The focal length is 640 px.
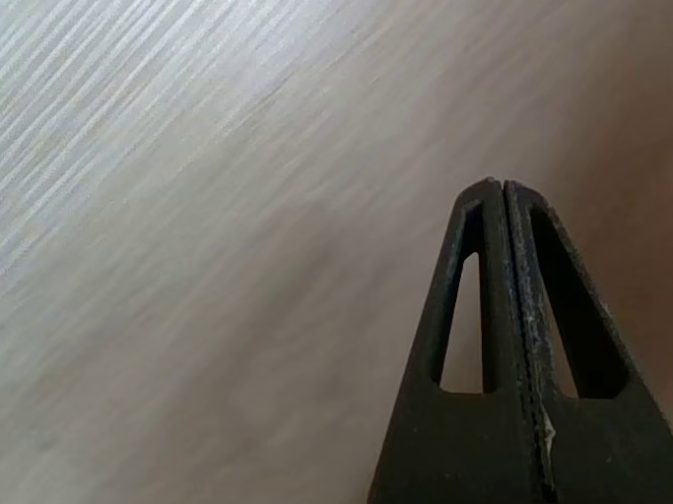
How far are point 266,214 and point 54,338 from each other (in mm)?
54

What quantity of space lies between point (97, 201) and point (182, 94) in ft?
0.10

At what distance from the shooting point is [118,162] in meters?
0.14

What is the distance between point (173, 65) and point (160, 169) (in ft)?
0.08

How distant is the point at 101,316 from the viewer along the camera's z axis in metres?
0.16

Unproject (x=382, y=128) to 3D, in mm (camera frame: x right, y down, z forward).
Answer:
(12, -31, 157)

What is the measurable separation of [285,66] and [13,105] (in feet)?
0.17

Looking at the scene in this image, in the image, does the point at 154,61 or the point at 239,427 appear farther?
the point at 239,427

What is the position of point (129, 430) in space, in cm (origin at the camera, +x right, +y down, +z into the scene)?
(-5.1, 4.5, 17.3)

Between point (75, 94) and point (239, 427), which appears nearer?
point (75, 94)

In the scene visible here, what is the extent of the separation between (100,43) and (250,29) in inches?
1.16

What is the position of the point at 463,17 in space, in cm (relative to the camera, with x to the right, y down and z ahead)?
(3.1, -5.7, 15.0)

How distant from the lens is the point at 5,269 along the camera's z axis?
14.6 centimetres

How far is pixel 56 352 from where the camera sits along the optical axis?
158 mm

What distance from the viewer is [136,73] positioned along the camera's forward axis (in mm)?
137

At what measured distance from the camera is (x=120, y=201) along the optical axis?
0.15 meters

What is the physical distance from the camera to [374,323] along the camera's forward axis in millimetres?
182

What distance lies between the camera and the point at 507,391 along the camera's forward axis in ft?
0.27

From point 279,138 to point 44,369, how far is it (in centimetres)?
7.5

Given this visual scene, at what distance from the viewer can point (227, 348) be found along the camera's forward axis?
0.17 metres
